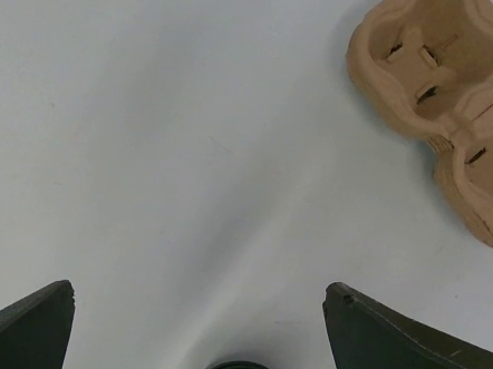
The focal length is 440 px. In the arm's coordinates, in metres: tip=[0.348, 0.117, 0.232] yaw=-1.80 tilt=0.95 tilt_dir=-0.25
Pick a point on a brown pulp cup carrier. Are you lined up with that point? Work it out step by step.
Brown pulp cup carrier: at (433, 55)
Going straight down, the gripper lands at: (192, 278)
Gap right in the picture ≈ 0.193 m
Gap up in the picture ≈ 0.180 m
Picture right, in the arm's axes = (cos(yaw), sin(yaw)) = (cos(-1.80), sin(-1.80)) = (-0.227, -0.974)
Picture up, in the arm's axes = (-sin(yaw), cos(yaw)) = (0.974, -0.227)
Move = gap right · picture right + gap up · picture up = 0.193 · (-0.227, -0.974) + 0.180 · (0.974, -0.227) = (0.132, -0.229) m
Goal = tip + move = (0.348, 0.117) + (0.132, -0.229) = (0.480, -0.112) m
Distance to move = √(0.132² + (-0.229)²) = 0.264 m
Lined up (within 0.02 m)? 0.264 ≥ 0.02, so no
